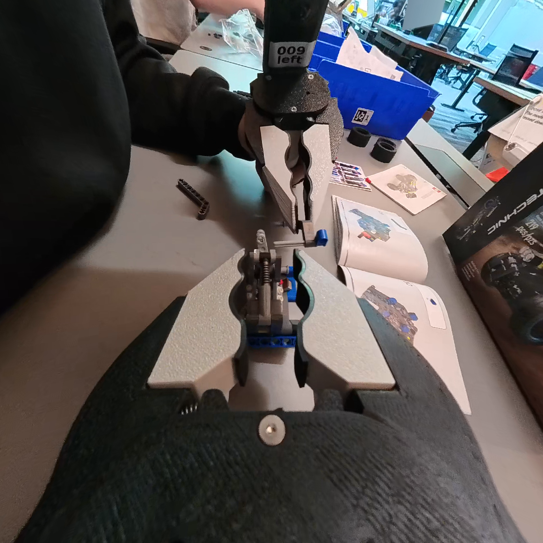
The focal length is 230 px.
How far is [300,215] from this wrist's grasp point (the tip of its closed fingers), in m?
0.147

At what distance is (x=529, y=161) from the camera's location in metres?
0.241

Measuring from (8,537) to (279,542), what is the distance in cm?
15.6

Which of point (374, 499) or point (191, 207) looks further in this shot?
point (191, 207)

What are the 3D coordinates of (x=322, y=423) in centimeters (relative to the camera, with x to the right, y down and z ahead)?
(1.1, 3.4, 5.1)

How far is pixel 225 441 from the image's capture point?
4.8 cm

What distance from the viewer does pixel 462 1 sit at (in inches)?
86.49

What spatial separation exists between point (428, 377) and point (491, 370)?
0.233 meters

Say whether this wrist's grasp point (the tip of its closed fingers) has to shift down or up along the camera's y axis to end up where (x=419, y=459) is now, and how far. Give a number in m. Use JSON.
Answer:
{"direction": "down", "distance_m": 0.052}

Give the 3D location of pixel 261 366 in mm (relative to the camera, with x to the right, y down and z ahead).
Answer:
(-8, 72, 172)

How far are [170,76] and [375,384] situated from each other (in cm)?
38.3

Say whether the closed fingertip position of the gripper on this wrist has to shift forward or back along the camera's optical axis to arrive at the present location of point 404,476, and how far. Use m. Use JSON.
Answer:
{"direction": "back", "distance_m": 0.109}

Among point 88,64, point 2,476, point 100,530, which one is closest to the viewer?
point 100,530

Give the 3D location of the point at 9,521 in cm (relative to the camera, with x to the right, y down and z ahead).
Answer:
(-12.1, 11.5, 10.5)

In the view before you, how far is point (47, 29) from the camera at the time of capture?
0.483 feet

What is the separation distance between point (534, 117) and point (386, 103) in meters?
0.250

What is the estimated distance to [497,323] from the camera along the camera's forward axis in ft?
0.770

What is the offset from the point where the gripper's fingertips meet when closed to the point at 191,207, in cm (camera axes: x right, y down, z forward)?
(-9.0, -5.7, 10.4)

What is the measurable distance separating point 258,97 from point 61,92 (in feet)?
0.486

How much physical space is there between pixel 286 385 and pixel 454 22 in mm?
5454

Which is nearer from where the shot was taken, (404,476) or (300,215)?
(404,476)

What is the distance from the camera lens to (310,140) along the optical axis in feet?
0.674

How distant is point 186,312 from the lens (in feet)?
0.280

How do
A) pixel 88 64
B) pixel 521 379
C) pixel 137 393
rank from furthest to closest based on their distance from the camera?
1. pixel 521 379
2. pixel 88 64
3. pixel 137 393

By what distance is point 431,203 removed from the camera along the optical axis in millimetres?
388

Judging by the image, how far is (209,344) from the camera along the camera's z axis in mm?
73

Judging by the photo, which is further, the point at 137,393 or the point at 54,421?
the point at 54,421
